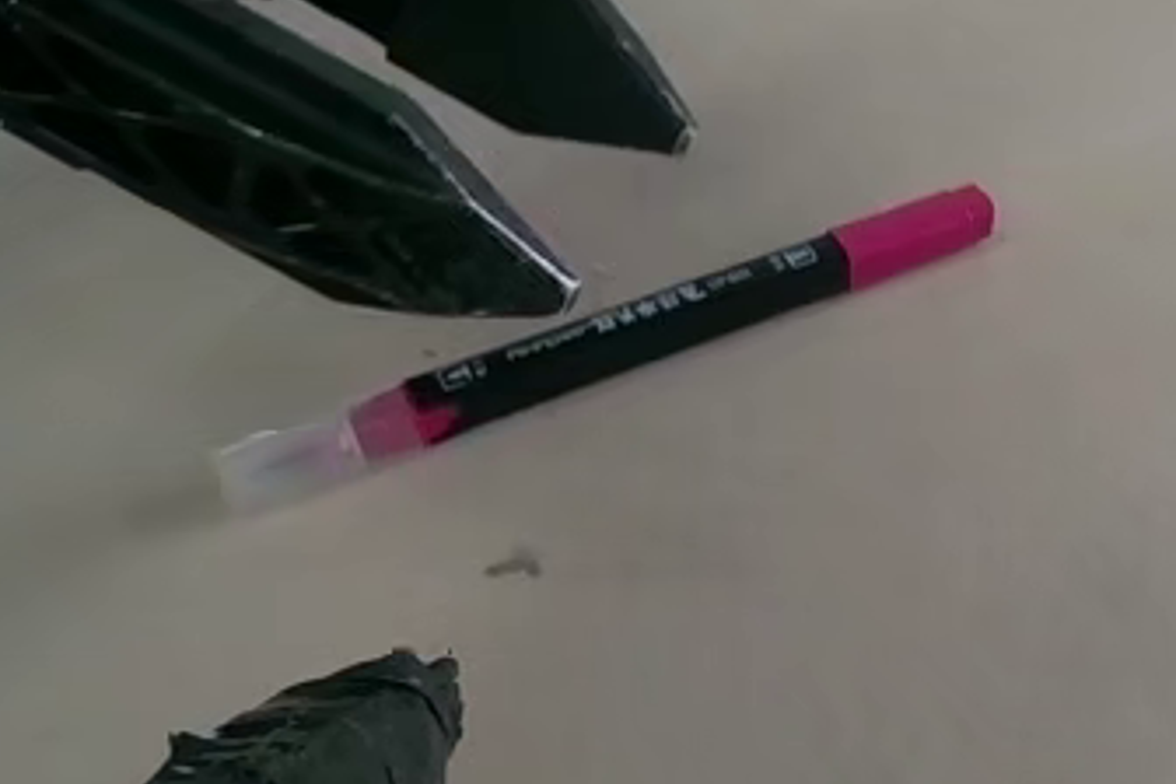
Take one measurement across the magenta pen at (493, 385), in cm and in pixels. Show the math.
Real span ≈ 14.7 cm
Endpoints: (225, 485), (990, 202)
Apparent span = sqrt((990 - 225)^2 + (485 - 202)^2) = 816 px
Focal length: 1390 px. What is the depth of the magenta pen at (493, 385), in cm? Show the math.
Distance = focal length * real span / apparent span = 1390 * 14.7 / 816 = 25.0 cm
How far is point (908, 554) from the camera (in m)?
0.218
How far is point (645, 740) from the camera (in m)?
0.198
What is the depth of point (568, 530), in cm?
22.4
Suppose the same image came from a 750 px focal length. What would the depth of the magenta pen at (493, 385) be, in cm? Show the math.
Distance = focal length * real span / apparent span = 750 * 14.7 / 816 = 13.5 cm
